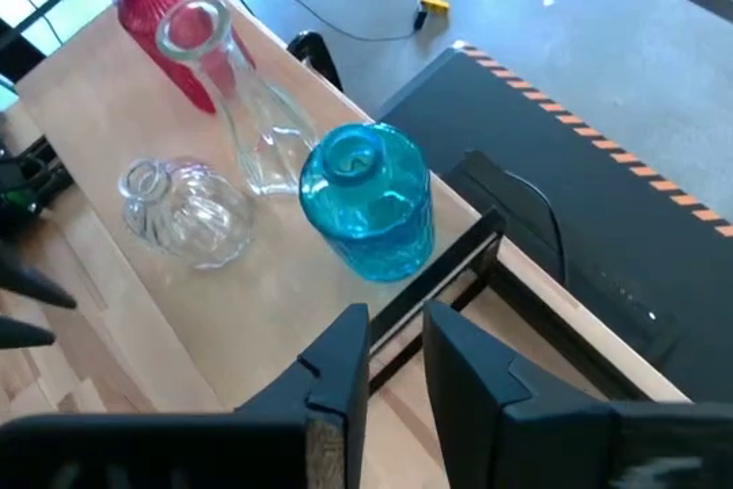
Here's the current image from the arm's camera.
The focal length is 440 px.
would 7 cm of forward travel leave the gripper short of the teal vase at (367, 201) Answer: Yes.
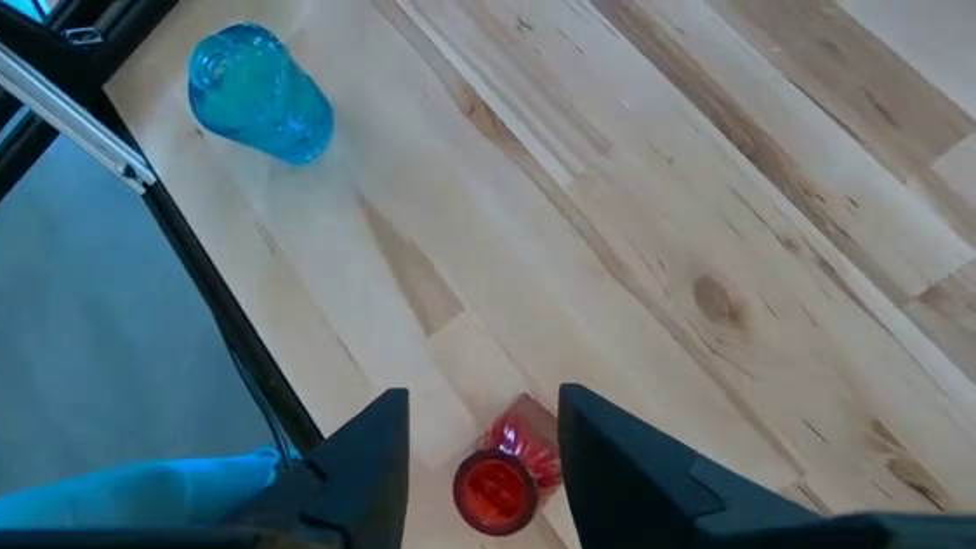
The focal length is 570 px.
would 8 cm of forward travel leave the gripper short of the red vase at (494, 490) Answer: Yes.
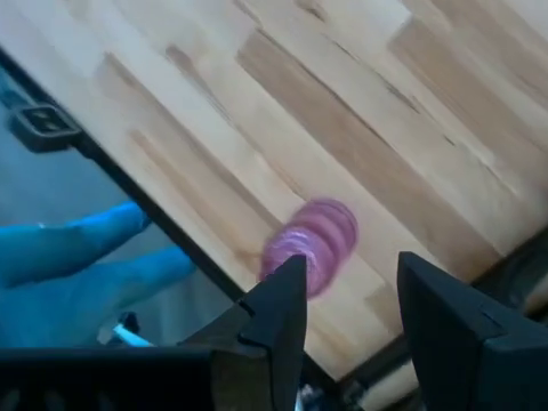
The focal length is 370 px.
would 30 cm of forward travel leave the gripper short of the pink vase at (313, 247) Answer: No.
